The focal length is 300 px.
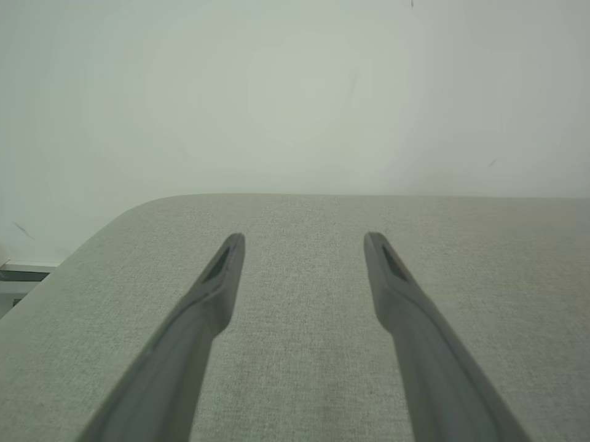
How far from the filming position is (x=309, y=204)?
412 millimetres

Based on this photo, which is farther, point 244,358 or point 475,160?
point 475,160

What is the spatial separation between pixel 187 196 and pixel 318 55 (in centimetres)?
31.4

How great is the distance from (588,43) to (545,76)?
0.244ft

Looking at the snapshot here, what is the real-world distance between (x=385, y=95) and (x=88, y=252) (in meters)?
0.503

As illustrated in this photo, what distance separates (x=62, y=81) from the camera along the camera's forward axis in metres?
0.558

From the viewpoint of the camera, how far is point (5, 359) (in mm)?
229

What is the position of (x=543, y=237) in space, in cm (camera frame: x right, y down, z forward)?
(26.9, 1.8, 30.9)

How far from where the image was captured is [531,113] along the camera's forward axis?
1.663 feet

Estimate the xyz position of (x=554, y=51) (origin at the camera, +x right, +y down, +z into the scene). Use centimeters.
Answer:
(41.6, -27.3, 46.1)

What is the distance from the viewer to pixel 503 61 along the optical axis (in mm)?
475

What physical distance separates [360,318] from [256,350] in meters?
0.084

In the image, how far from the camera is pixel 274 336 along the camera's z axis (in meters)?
0.223

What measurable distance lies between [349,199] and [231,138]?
0.284 metres

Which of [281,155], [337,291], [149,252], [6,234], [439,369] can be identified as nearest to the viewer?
[439,369]

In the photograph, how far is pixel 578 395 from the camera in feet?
0.558

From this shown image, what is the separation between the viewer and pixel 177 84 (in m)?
0.542

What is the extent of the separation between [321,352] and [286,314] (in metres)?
0.044

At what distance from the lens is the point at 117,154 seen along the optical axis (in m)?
0.618

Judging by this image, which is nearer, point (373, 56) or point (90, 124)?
point (373, 56)

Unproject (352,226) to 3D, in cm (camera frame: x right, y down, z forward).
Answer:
(6.7, 0.7, 34.6)

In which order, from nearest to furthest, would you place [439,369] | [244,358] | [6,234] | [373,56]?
[439,369]
[244,358]
[373,56]
[6,234]

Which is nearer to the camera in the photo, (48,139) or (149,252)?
(149,252)
